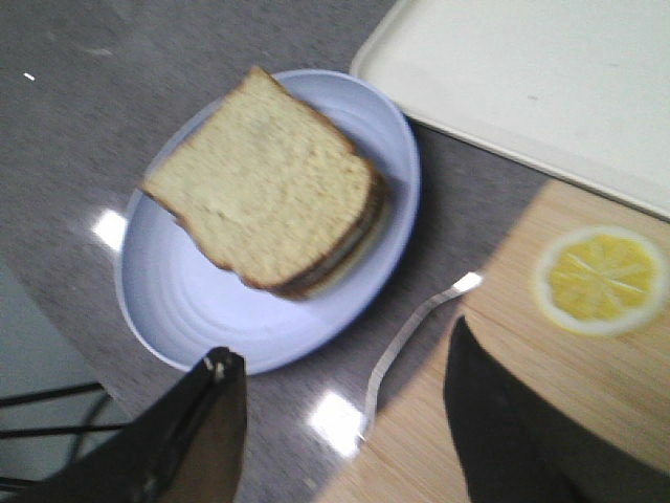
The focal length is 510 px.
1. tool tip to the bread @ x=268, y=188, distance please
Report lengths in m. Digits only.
0.208
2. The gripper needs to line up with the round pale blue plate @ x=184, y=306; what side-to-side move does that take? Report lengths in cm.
left 10.9
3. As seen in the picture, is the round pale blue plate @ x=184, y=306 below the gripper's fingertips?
No
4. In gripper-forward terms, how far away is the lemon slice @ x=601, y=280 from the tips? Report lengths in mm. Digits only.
129
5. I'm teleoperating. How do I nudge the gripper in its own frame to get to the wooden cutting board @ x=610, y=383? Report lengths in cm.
right 12.2, down 7.2 and forward 10.0
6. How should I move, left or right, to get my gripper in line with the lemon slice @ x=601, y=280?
right
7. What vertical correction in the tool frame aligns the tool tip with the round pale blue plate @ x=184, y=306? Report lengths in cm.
down 10.3
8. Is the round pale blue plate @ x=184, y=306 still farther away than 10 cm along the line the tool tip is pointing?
Yes
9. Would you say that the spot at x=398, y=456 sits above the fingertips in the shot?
No
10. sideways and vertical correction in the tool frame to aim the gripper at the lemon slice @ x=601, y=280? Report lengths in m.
right 0.125 and down 0.035
